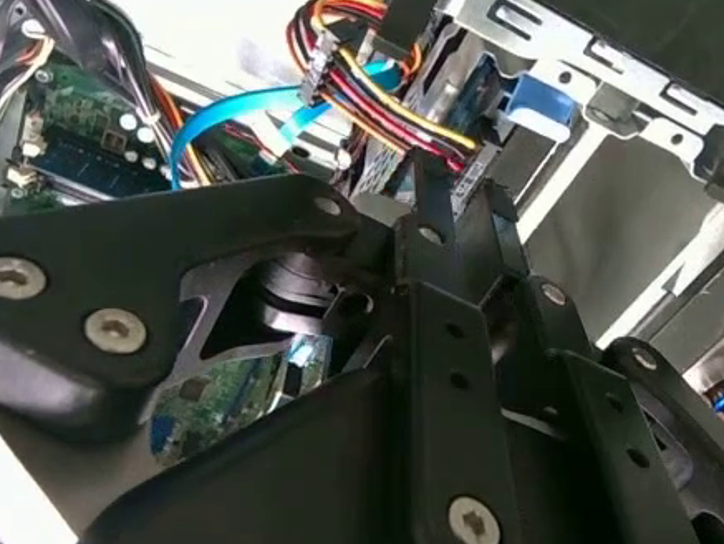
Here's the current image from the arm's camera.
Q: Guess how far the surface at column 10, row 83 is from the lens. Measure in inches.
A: Looks like 12.2 in.
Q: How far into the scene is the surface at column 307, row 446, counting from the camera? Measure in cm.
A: 7.5 cm or so.
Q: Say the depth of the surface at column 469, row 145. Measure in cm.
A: 16.9 cm or so.
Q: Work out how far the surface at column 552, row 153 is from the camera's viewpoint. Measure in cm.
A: 17.8 cm or so.
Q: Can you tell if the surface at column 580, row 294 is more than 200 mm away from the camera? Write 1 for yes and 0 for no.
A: 1
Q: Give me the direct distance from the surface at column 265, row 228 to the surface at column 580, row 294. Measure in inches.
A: 7.7 in
